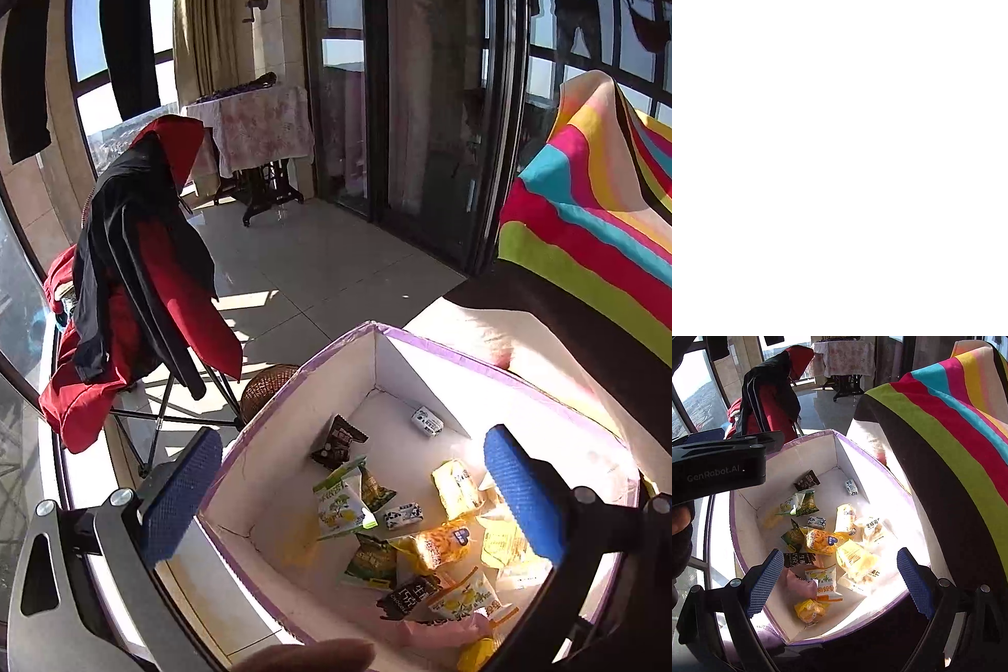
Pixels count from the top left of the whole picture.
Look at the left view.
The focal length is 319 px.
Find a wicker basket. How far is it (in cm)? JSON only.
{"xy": [268, 385], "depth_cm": 84.6}
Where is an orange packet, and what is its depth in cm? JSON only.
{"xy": [441, 545], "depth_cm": 22.7}
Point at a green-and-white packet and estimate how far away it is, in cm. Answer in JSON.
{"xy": [342, 504], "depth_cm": 25.5}
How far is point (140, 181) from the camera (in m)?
0.35
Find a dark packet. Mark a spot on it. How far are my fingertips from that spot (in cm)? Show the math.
Where the fingertips would meet: at (353, 423), depth ≈ 13.1 cm
Dark packet: at (340, 442), depth ≈ 32.0 cm
Forward = object depth - fingertip depth = 32.0 - 13.1 = 18.9 cm
Right of the fingertips ≈ -1.4 cm
Down from the fingertips ≈ 7.1 cm
Distance = √(forward² + right² + down²) = √(18.9² + (-1.4)² + 7.1²) = 20.2 cm
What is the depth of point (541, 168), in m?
0.22
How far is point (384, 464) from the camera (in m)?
0.32
